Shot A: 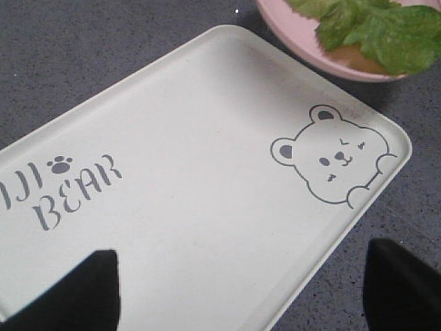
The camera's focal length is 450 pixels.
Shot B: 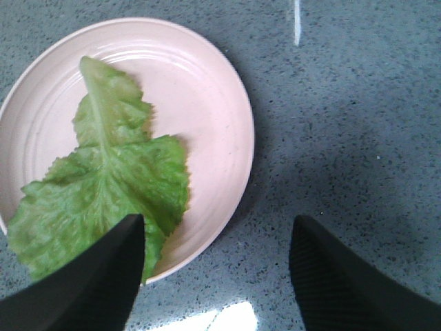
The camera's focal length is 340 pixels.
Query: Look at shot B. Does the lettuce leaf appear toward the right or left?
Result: Left
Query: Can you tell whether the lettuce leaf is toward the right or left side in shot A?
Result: Right
